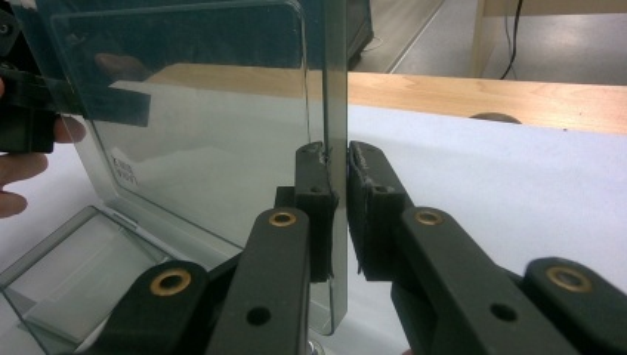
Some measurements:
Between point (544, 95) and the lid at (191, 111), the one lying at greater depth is point (544, 95).
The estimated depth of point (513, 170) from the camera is 21.7 cm.
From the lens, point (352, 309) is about 17.3 cm away.
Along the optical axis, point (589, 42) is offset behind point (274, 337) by 151.0 cm.
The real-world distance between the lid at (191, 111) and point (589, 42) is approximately 207.8 cm.
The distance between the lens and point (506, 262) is 17.3 cm.
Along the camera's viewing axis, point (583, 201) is 18.9 cm out.
